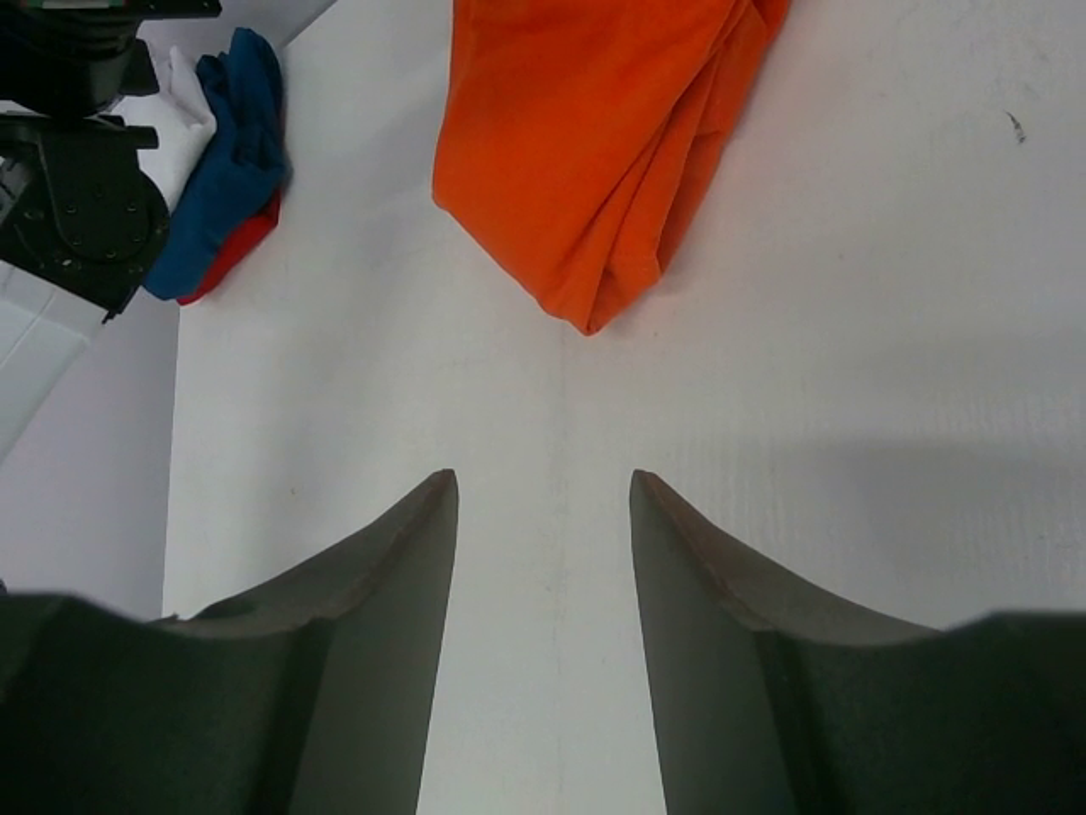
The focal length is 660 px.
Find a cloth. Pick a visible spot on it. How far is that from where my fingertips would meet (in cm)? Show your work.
Where the fingertips would meet: pixel (538, 486), depth ≈ 14.9 cm
Cloth: pixel (235, 179), depth ≈ 59.5 cm
Forward = object depth - fingertip depth = 59.5 - 14.9 = 44.6 cm
Right of the fingertips ≈ -27.9 cm
Down from the fingertips ≈ -22.4 cm
Distance = √(forward² + right² + down²) = √(44.6² + (-27.9)² + (-22.4)²) = 57.2 cm
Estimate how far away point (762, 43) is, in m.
0.31
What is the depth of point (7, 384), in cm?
30.0
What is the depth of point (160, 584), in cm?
81.3
